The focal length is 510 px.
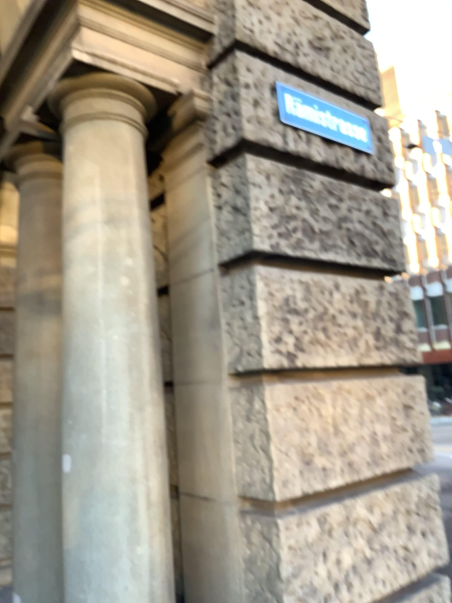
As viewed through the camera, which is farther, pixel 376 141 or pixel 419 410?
pixel 376 141

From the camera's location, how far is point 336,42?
9.45 feet

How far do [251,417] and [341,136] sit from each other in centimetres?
155

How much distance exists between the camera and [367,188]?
9.18 ft

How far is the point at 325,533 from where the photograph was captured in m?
2.12

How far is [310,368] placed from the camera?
7.60ft

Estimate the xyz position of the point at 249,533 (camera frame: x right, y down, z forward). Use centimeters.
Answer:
(10, 94, 208)

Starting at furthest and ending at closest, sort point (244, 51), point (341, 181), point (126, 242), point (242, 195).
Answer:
point (341, 181) → point (244, 51) → point (242, 195) → point (126, 242)

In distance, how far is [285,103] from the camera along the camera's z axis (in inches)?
97.4

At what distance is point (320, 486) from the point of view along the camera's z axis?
2.18 meters

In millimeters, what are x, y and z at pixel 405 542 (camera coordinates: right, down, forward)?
(846, 1138, 2421)

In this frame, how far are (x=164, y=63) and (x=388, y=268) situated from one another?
1.55m

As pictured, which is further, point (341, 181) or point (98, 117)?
point (341, 181)

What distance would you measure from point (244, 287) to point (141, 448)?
794mm

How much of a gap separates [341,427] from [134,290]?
1.11 metres

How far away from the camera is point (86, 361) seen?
1.94m

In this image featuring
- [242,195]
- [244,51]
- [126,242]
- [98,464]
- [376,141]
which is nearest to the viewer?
[98,464]

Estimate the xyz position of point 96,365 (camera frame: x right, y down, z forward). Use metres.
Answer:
(-0.49, 0.24, 1.94)

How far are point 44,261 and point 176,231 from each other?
69 centimetres

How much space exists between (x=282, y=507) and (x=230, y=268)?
1.02 metres

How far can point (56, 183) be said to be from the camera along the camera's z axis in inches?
105

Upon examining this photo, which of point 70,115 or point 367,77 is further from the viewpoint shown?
point 367,77

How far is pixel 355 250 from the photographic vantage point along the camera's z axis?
2.64 m
